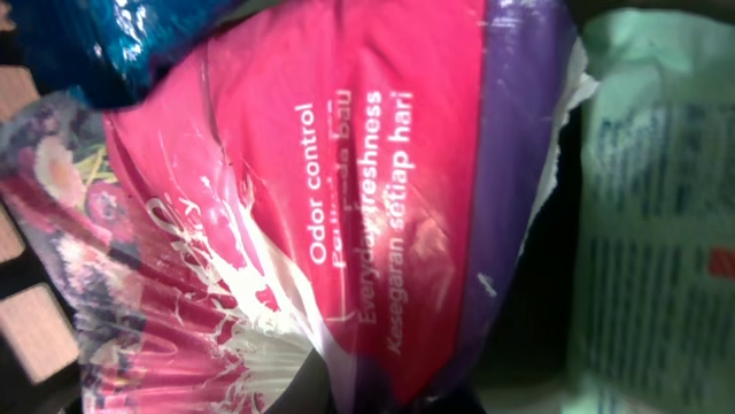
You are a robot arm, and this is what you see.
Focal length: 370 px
The camera is separated from the spot at pixel (418,361) by 75 millimeters.
From the lens, the spot at pixel (320,340) is about 80 millimeters away.
